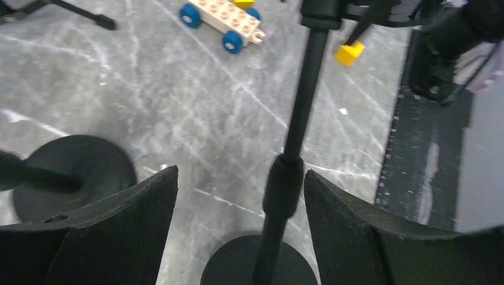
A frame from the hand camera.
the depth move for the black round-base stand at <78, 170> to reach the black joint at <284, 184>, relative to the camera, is closer
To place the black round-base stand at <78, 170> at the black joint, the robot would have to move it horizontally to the right in the image.
